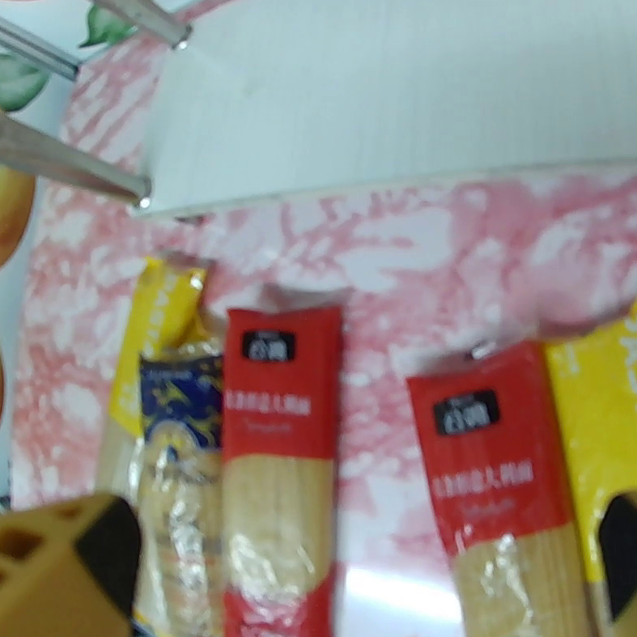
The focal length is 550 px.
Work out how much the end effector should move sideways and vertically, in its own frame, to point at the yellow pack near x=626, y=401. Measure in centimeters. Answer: Right: 13.0 cm; down: 8.8 cm.
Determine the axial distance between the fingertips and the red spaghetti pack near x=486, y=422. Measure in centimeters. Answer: Approximately 15.2 cm.
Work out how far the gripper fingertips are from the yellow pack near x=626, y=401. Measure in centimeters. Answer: Approximately 20.7 cm.
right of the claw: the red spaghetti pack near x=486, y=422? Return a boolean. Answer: True
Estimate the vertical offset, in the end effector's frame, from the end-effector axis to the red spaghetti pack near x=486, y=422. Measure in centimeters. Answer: Down: 11.2 cm.
